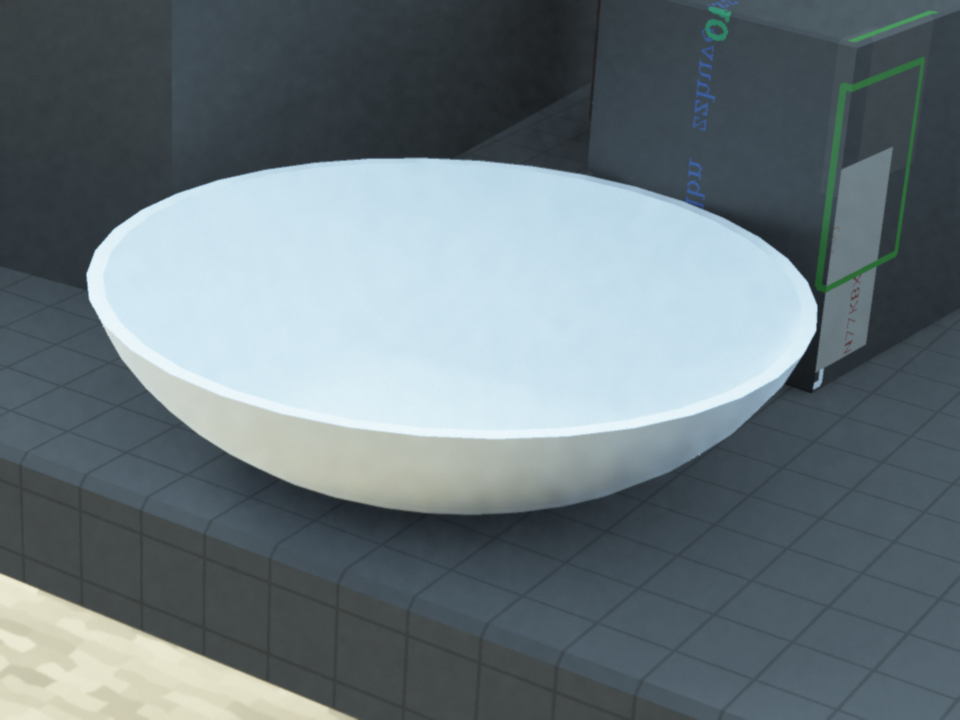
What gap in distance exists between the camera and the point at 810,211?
18.49 inches

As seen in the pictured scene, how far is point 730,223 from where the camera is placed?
478mm

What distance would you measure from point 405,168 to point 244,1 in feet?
0.17

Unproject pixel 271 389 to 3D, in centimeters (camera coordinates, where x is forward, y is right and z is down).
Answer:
(46.1, -4.3, 0.6)

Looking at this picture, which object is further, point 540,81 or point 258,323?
point 540,81

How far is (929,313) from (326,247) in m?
0.14

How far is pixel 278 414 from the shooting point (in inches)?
15.05

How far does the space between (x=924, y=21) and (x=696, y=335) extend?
0.267 ft

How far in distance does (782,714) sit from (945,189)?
0.18 m

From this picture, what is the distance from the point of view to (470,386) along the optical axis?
46.8 centimetres

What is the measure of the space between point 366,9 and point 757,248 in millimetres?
134

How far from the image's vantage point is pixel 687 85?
480mm

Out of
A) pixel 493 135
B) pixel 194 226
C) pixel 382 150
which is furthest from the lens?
pixel 493 135

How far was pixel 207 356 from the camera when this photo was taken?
1.501 ft

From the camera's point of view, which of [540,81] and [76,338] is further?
[540,81]

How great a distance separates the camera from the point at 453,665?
0.39 meters

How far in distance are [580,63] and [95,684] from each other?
1080mm

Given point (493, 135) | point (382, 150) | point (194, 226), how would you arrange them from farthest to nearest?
point (493, 135) → point (382, 150) → point (194, 226)

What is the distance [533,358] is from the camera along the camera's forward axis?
483 millimetres

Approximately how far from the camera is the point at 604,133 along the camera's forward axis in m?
0.50

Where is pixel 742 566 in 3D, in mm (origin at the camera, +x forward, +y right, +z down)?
(413, 48, 38)

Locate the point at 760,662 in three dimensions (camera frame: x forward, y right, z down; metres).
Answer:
(0.382, 0.047, 0.051)
